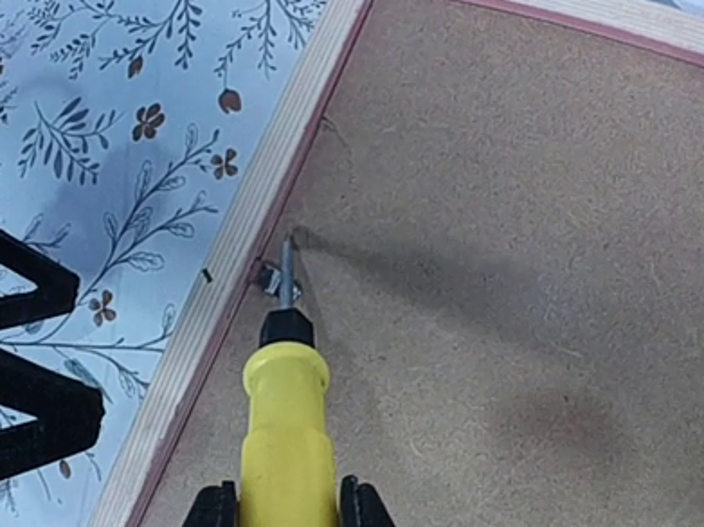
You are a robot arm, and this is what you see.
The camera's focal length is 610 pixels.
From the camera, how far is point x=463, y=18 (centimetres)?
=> approximately 19.1 centimetres
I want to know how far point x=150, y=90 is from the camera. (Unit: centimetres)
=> approximately 24.3 centimetres
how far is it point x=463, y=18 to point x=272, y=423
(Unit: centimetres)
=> approximately 14.6 centimetres
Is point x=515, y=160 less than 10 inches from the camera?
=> yes
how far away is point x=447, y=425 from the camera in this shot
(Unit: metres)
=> approximately 0.170 metres
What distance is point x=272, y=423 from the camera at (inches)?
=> approximately 4.3 inches
